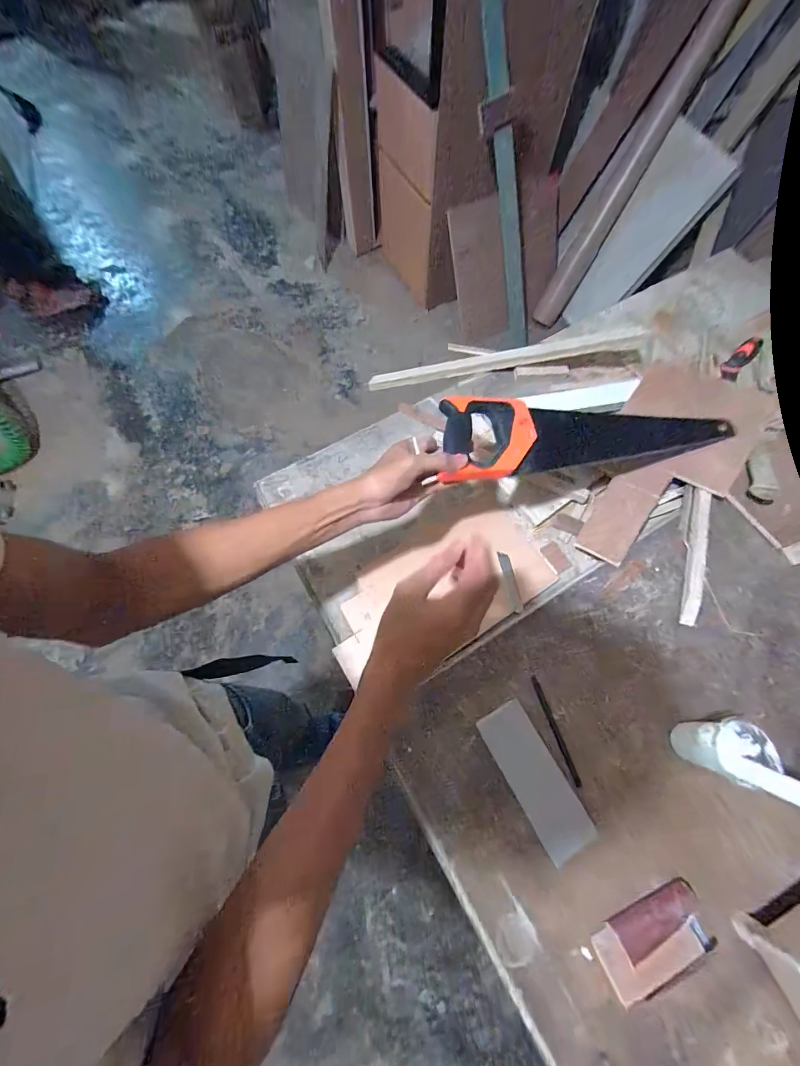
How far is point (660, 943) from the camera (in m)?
0.42
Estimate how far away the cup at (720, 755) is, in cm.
46.9
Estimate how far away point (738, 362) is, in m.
0.78
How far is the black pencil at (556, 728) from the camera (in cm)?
50.7
